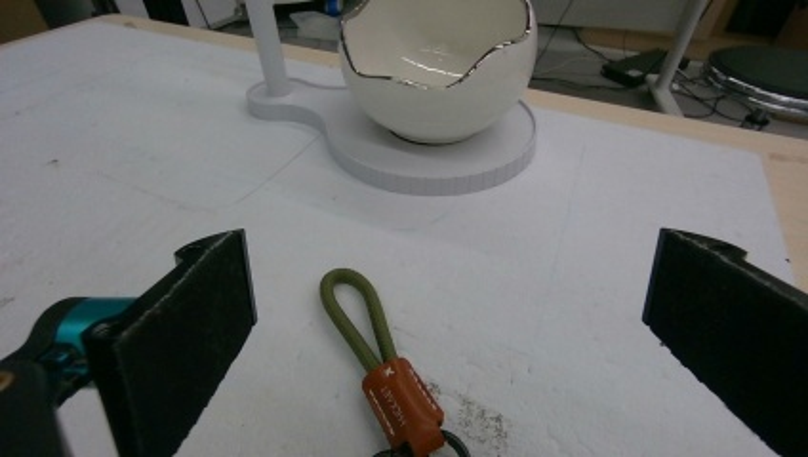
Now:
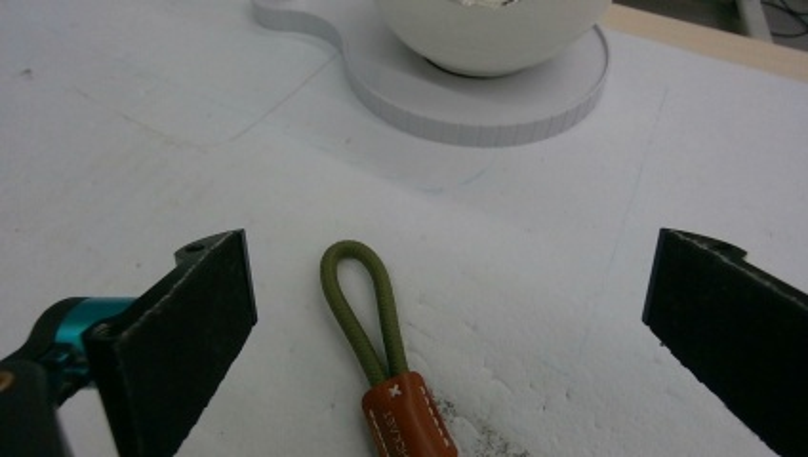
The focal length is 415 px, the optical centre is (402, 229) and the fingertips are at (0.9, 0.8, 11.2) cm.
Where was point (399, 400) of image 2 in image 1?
[393, 378]
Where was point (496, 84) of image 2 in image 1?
[450, 148]
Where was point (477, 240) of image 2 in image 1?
[445, 263]
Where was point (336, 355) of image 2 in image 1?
[337, 357]
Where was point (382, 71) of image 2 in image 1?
[359, 143]
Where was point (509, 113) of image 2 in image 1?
[463, 168]
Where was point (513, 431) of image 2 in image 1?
[488, 400]
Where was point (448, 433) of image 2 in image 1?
[435, 400]
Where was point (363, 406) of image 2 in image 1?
[363, 388]
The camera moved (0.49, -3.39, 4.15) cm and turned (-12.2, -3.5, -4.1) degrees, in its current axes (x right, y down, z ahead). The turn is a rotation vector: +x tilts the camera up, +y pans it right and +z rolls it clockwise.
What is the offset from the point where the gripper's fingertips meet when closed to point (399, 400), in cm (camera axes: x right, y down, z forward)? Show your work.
Same point in image 1: (393, 378)
Lens distortion: small
Without the rotation = (393, 378) rotated by (12.2, 3.5, 4.1) degrees = (411, 284)
Shift in y = 284 - 400 = -116 px
Pixels from centre = 284 - 229 = 55 px
Depth = (focal length * move down - pixels from centre * move ahead) / shift = (415 * (-3.39) - 55 * 4.15) / (-116) = (-1406.85 - 228.25) / (-116) = -1635.1 / (-116) = 14.1 cm
Right of the camera = (x - centre x) * depth / focal length = (399 - 402) * 14.1 / 415 = -0.1 cm
Down from the camera = (y - centre y) * depth / focal length = (400 - 229) * 14.1 / 415 = 5.8 cm
Offset = (right, down, depth) - fingertips = (-0.1, 5.8, 14.1) - (0.9, 0.8, 11.2) = (-1.0, 5.0, 2.9) cm
Between the fingers? no
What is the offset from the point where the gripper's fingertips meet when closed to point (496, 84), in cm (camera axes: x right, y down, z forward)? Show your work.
Same point in image 1: (450, 148)
Lens distortion: small
Without the rotation = (450, 148) rotated by (12.2, 3.5, 4.1) degrees = (490, 54)
Shift in y = 54 - 84 = -30 px
Pixels from centre = 54 - 229 = -175 px
Depth = (focal length * move down - pixels from centre * move ahead) / shift = (415 * (-3.39) - (-175) * 4.15) / (-30) = (-1406.85 - (-726.25)) / (-30) = -680.6 / (-30) = 22.7 cm
Right of the camera = (x - centre x) * depth / focal length = (496 - 402) * 22.7 / 415 = 5.1 cm
Down from the camera = (y - centre y) * depth / focal length = (84 - 229) * 22.7 / 415 = -7.9 cm
Offset = (right, down, depth) - fingertips = (5.1, -7.9, 22.7) - (0.9, 0.8, 11.2) = (4.2, -8.7, 11.5) cm
Between the fingers? no
